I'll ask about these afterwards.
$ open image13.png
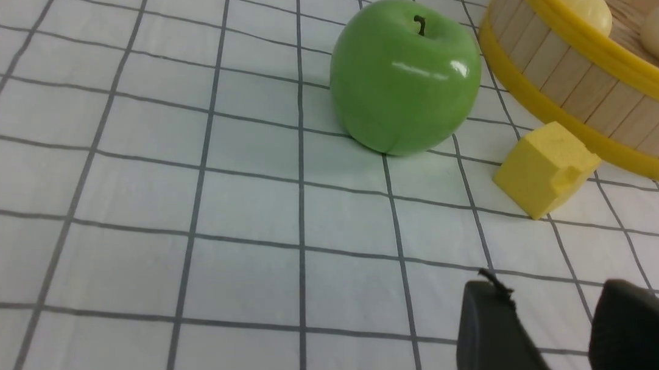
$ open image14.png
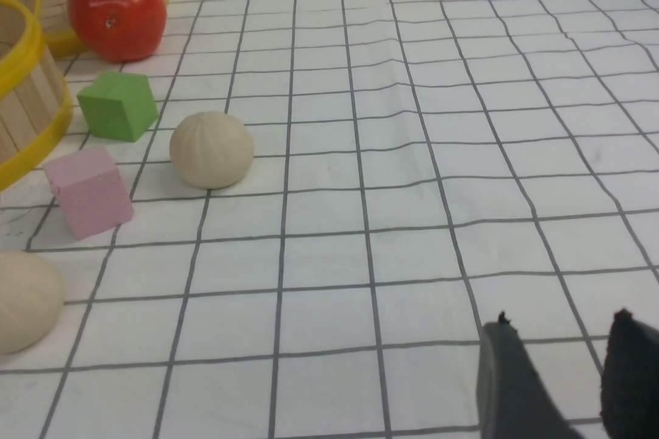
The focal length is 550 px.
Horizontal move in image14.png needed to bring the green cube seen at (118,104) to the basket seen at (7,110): left.
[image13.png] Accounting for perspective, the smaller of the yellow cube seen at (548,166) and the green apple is the yellow cube.
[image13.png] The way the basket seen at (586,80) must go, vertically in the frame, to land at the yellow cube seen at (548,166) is down.
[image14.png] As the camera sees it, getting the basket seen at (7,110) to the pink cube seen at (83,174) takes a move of 2.7 in to the right, 1.7 in down and 1.7 in back.
